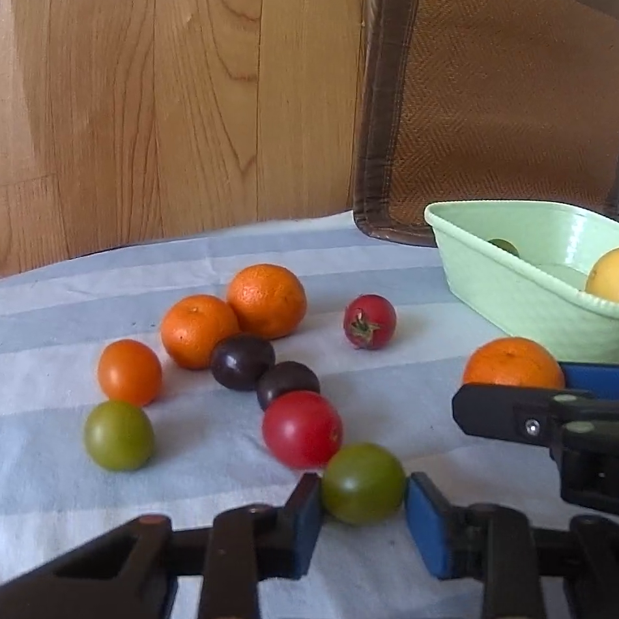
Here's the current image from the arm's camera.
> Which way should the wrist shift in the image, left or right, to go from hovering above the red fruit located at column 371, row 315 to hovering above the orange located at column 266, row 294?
left
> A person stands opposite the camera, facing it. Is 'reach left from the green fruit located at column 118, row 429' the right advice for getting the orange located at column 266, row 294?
yes
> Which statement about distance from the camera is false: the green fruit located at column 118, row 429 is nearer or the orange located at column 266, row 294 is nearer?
the orange is nearer
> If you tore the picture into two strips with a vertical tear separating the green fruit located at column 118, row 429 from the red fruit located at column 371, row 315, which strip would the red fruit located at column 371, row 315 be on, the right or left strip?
right
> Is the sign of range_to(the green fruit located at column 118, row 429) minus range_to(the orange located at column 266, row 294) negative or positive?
negative
